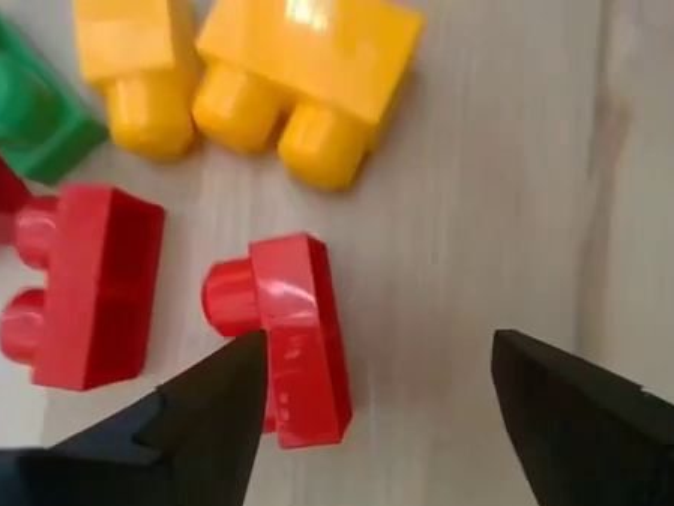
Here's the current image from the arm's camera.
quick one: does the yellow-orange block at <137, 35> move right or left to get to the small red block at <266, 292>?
right
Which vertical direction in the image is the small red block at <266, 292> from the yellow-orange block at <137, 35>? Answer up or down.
down
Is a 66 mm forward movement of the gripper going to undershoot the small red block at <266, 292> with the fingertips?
no
